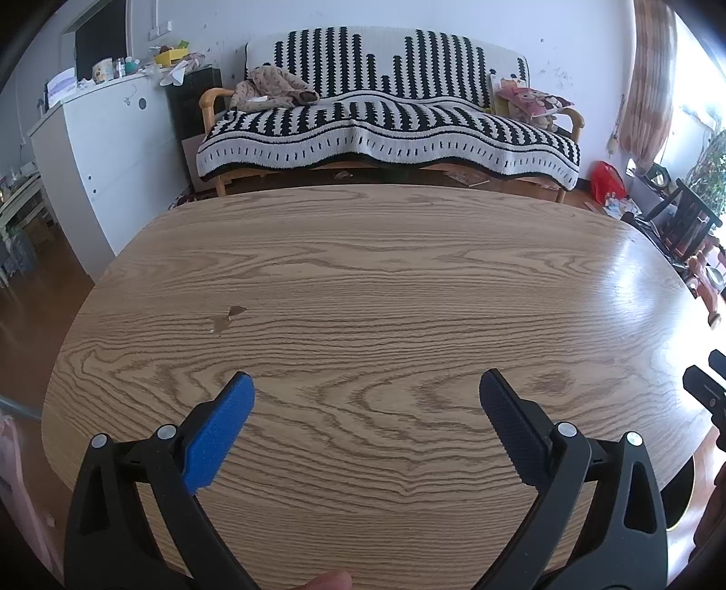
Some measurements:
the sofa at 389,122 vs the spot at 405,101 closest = sofa at 389,122
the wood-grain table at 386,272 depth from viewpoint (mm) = 308
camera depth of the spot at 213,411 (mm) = 77
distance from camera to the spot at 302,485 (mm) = 159
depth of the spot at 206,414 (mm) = 75
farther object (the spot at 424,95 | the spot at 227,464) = spot at 424,95
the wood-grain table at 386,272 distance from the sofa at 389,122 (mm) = 822
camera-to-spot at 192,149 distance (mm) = 1244
